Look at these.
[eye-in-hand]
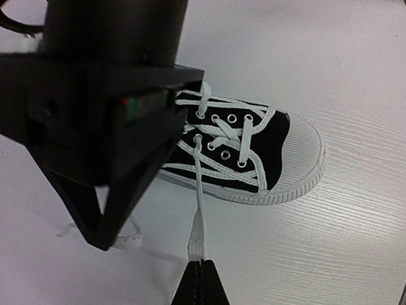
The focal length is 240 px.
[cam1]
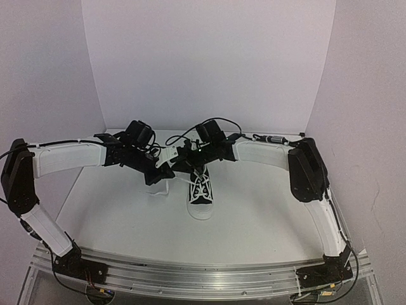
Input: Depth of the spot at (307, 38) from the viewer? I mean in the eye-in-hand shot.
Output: roughly 272 millimetres
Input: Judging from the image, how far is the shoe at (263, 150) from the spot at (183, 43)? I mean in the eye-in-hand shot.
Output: roughly 194 millimetres
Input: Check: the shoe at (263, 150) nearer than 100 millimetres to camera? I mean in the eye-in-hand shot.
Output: no
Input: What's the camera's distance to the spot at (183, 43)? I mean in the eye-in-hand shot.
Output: roughly 299 millimetres
